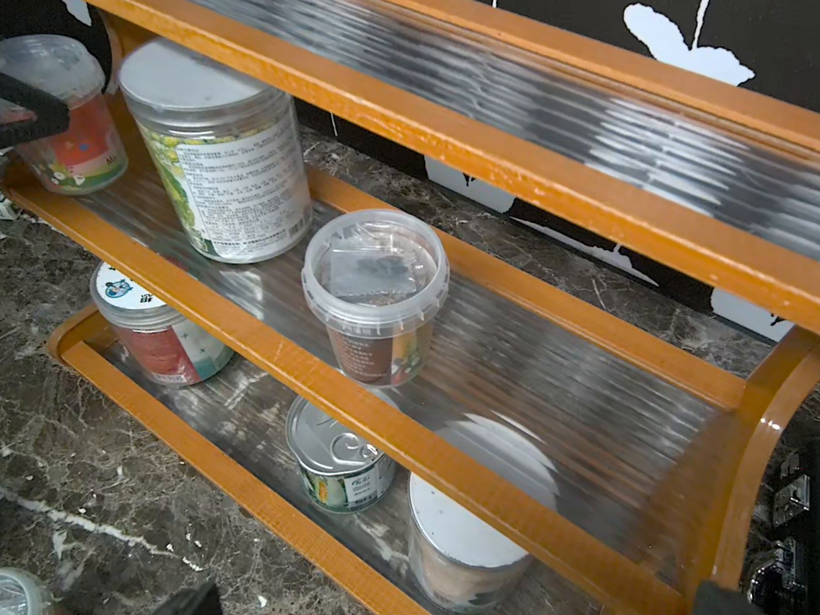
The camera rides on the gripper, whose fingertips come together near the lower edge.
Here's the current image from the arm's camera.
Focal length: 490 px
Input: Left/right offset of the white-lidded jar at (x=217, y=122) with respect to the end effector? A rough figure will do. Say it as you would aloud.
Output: Twelve centimetres to the left.
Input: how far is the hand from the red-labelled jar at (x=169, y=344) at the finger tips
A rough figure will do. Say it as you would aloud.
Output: Thirty-five centimetres.
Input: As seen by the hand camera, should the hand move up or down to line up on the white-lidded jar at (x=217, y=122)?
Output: Up.
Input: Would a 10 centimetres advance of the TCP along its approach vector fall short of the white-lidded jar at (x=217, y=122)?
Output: Yes.
